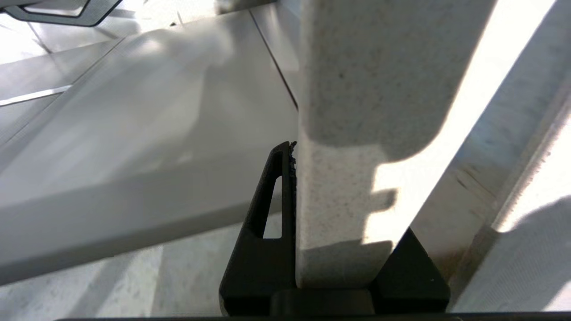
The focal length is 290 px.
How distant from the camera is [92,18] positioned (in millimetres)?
562

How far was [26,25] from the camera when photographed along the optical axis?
2.251 ft

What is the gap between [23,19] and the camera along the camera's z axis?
54.0cm

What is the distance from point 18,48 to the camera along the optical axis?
705 millimetres

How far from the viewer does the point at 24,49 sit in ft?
2.32

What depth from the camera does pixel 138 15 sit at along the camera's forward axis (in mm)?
700

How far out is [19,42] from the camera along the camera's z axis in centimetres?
69.9
